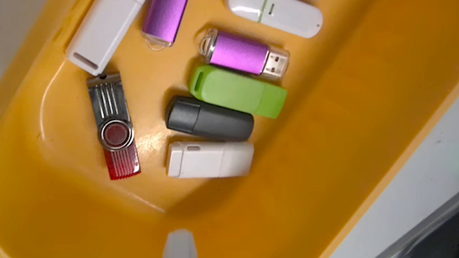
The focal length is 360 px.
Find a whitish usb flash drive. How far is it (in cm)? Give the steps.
Position in the image: (110, 17)
Edge pixels: (93, 3), (130, 24)
Size in the image = √((130 - 93)² + (24 - 3)²) = 43 px
Actual size ≈ 1.9 cm
Depth = focal length · actual size / size in the image = 360 · 1.9 / 43 = 15.9 cm
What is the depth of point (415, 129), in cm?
16.3
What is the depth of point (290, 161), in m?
0.203
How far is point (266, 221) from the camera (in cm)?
19.7
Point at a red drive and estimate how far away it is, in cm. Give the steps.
Position in the image: (106, 94)
Edge pixels: (102, 74), (125, 177)
Size in the image = √((125 - 102)² + (177 - 74)²) = 106 px
Actual size ≈ 5.4 cm
Depth = focal length · actual size / size in the image = 360 · 5.4 / 106 = 18.3 cm
